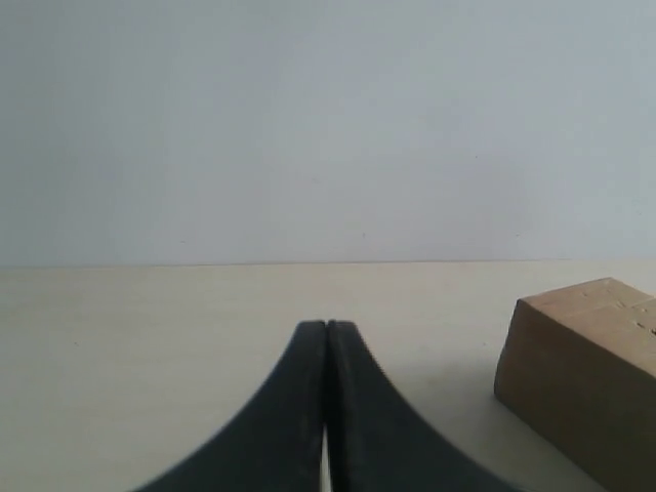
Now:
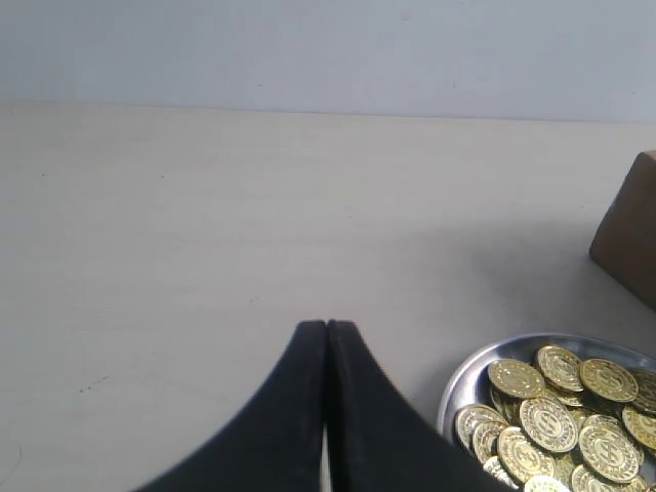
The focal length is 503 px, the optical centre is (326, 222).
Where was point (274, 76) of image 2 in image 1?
[197, 231]
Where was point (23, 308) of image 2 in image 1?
out of view
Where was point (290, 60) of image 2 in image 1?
[213, 217]
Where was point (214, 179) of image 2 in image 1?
[133, 339]
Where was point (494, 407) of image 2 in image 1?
out of view
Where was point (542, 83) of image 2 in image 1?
[440, 230]
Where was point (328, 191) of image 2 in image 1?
[249, 343]
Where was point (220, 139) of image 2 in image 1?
[142, 296]
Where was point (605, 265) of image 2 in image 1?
[508, 404]
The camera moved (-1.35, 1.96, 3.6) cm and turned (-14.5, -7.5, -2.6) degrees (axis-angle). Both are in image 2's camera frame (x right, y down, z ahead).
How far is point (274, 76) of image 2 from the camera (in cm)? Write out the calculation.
In image 1: (197, 231)
Lens distortion: small
Corrected for the turn = (197, 231) rotated by (14.5, 7.5, 2.6) degrees = (266, 98)
Disparity in y = 98 - 76 = 22 px
Pixels from centre = 98 - 222 = -124 px
Depth = (focal length × move down - pixels from centre × move ahead) / disparity = (503 × 1.96 - (-124) × 3.6) / 22 = (985.88 - (-446.4)) / 22 = 1432.28 / 22 = 65.1 cm
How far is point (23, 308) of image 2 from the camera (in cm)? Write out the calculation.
In image 1: out of view, so can't triangulate
Estimated depth ≈ 36.3 cm
